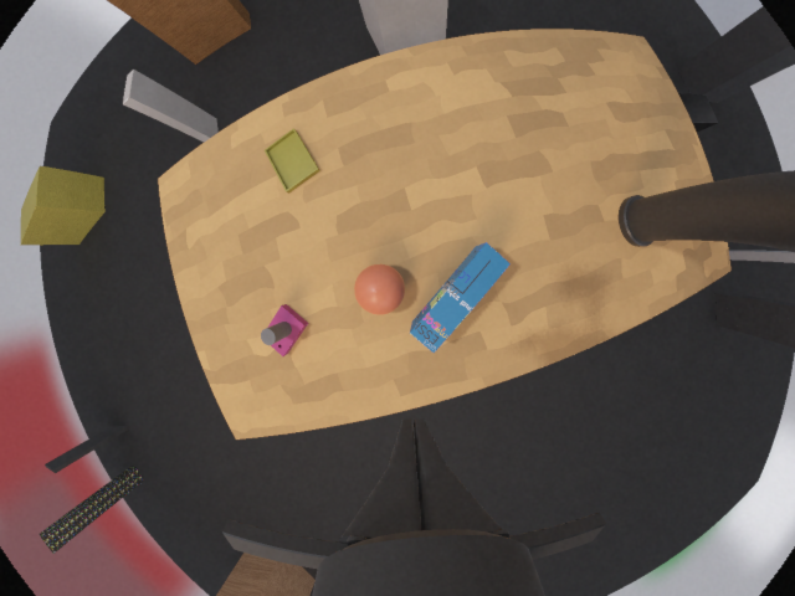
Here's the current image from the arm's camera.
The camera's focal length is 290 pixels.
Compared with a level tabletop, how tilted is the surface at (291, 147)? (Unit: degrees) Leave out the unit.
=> 1
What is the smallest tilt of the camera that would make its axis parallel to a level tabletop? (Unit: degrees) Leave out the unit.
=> 82
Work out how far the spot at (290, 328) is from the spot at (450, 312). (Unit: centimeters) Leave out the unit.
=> 24.8
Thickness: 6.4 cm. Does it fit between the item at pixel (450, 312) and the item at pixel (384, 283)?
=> nope
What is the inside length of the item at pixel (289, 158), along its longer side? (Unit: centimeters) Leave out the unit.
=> 9.0
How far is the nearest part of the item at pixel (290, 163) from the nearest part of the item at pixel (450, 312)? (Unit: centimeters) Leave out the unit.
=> 26.3
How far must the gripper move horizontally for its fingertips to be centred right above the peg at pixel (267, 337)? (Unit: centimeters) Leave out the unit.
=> 21.7
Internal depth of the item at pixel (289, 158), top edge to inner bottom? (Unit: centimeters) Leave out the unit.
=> 0.8
